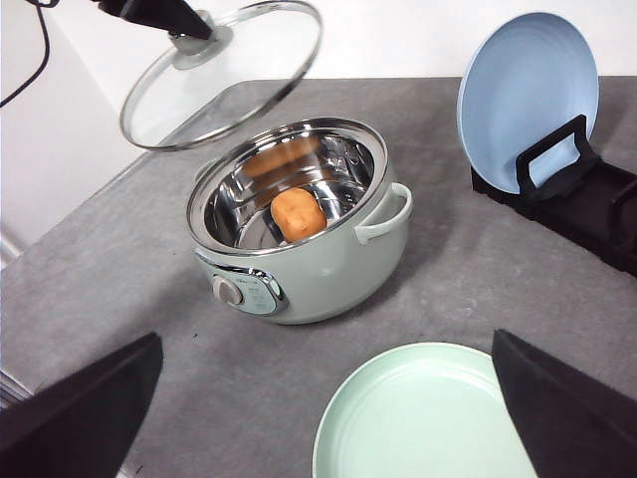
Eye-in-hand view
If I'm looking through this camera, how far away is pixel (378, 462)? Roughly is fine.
385 mm
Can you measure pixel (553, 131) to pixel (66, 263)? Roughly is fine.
757 mm
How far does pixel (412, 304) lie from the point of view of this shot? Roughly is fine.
499 mm
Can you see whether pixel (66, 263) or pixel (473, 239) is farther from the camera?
pixel (66, 263)
